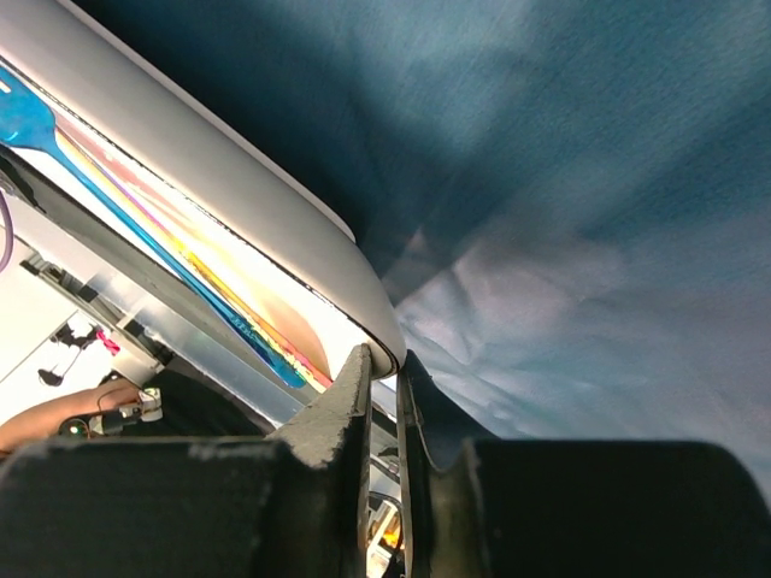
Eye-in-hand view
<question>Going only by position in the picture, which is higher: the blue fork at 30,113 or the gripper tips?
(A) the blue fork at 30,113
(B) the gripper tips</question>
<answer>(A)</answer>
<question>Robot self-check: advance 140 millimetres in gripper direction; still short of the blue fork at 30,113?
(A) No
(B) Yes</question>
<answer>(A)</answer>
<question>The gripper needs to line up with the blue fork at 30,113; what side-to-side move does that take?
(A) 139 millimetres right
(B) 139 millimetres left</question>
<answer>(B)</answer>
